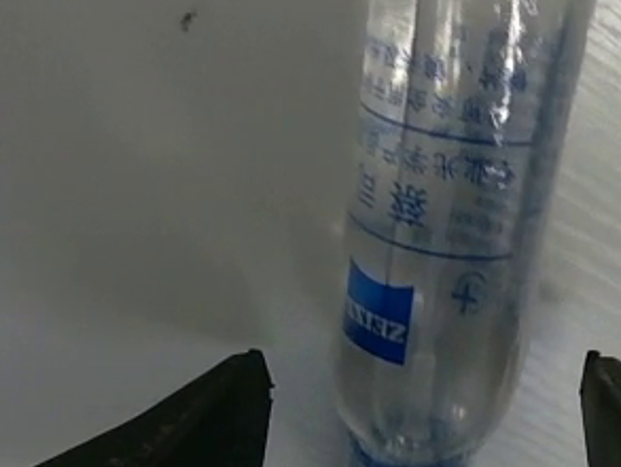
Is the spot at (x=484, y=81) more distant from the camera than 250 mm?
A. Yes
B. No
B
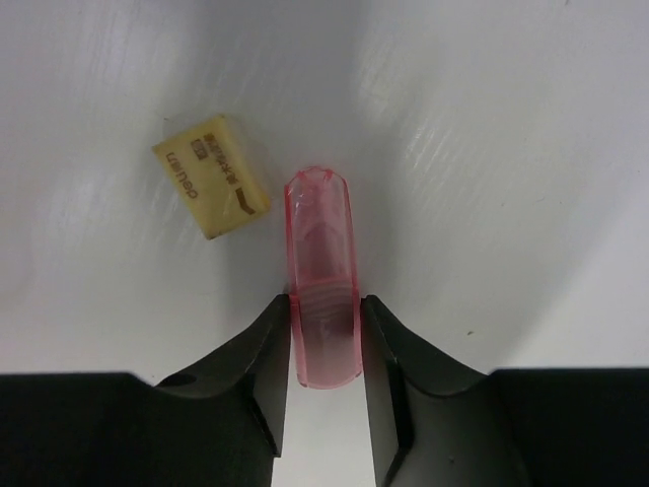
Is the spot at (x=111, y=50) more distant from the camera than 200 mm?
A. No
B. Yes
A
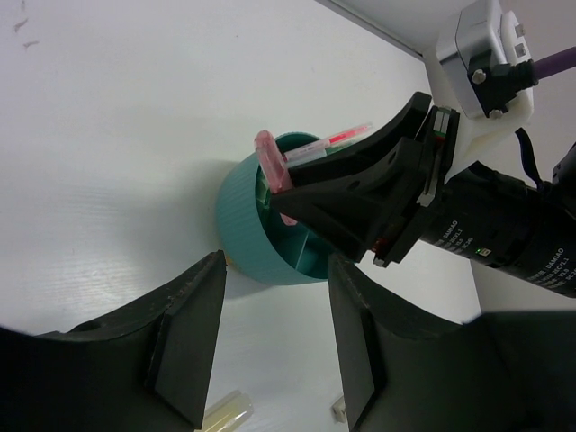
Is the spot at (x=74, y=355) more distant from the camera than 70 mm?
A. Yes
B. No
B
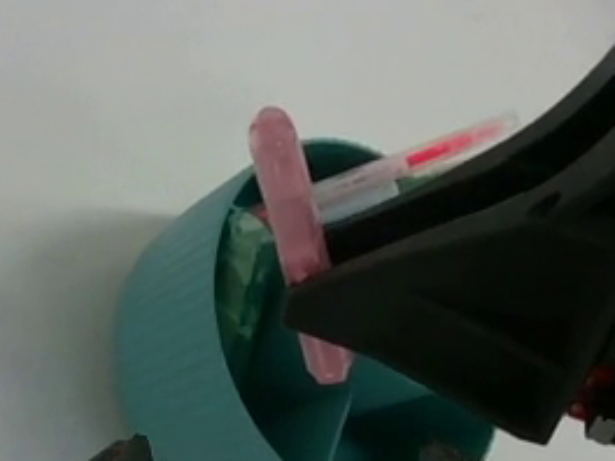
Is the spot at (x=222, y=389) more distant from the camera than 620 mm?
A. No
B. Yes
A
